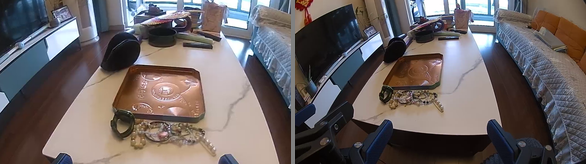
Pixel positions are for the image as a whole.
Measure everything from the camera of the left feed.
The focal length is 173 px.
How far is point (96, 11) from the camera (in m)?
2.061
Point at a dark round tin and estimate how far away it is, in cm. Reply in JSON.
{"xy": [162, 36], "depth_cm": 77.2}
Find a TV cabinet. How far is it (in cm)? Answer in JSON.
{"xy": [4, 82], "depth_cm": 90.1}
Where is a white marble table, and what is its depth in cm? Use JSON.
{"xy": [242, 110], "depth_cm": 46.0}
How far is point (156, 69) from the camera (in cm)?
63.3
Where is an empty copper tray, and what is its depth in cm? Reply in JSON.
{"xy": [161, 92], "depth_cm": 53.8}
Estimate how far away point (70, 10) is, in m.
1.636
